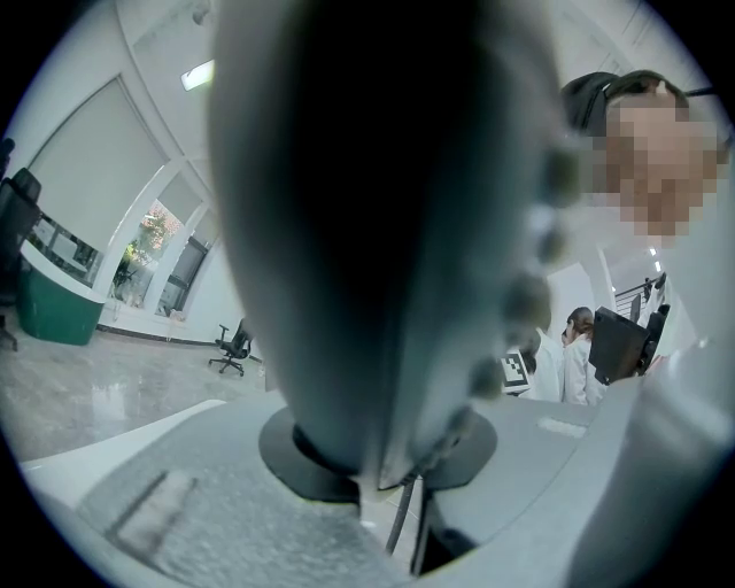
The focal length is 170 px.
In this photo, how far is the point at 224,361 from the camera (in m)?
2.435

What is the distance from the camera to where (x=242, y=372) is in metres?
2.577

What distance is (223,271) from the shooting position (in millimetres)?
3199
